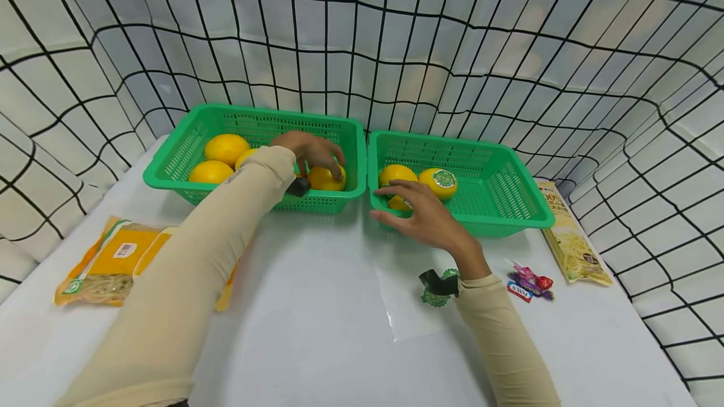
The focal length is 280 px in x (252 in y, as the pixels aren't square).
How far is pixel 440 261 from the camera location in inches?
20.49

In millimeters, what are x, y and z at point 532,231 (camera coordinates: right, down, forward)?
(354, 72, 620)

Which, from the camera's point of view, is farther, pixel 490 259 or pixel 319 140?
pixel 490 259

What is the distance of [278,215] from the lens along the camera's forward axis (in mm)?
526

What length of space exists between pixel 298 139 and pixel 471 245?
0.293m

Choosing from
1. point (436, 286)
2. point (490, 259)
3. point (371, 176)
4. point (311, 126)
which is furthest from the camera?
point (311, 126)

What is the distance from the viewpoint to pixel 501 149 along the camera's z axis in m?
0.640

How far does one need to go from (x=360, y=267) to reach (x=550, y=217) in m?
0.364

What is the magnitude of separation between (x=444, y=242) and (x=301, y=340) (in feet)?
0.849

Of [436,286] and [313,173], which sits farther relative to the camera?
[313,173]

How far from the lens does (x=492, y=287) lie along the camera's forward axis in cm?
35.6

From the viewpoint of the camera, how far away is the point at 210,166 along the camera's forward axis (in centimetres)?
49.2

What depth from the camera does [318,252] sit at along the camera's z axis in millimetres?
495

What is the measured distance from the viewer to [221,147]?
0.530 metres

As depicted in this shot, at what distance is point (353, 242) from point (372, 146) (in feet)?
0.716

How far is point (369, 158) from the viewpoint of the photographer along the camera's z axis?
0.538 metres

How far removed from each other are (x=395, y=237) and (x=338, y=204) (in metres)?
0.133

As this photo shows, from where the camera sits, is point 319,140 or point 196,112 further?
point 196,112

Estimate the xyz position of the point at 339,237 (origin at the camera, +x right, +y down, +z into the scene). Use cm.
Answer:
(-6.6, 7.3, 52.6)

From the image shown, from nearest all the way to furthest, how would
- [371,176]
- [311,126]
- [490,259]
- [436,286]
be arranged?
[436,286], [371,176], [490,259], [311,126]

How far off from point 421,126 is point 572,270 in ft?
1.483

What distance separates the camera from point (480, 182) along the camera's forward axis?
695 mm

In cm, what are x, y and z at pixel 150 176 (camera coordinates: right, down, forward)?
(-33.7, -4.5, 41.5)
